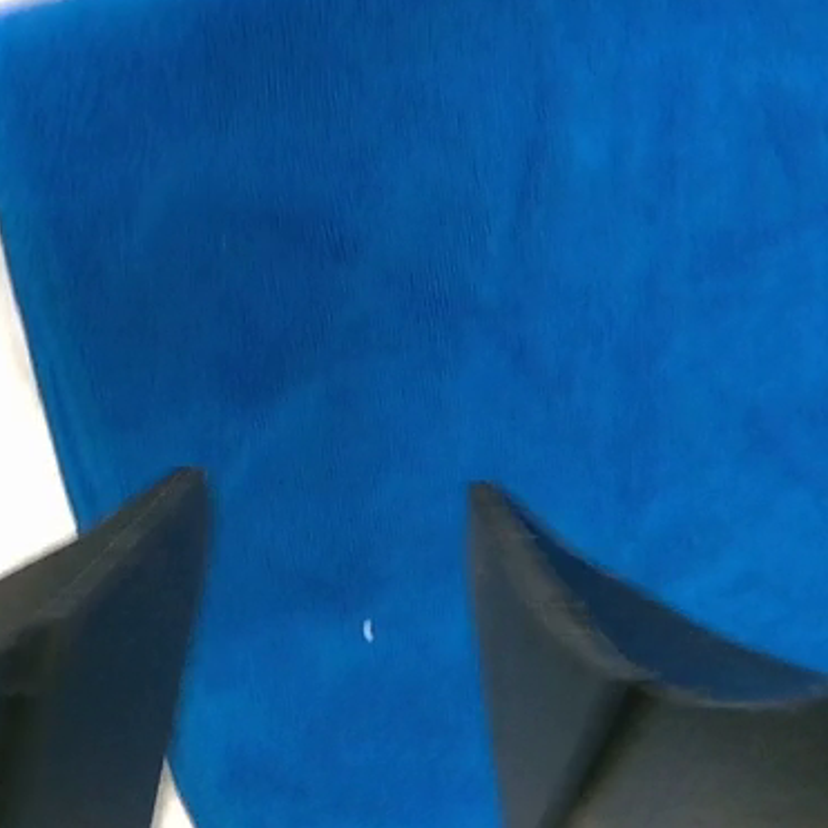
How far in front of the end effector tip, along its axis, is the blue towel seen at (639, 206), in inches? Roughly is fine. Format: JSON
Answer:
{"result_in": 3}
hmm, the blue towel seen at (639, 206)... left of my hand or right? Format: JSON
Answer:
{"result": "right"}
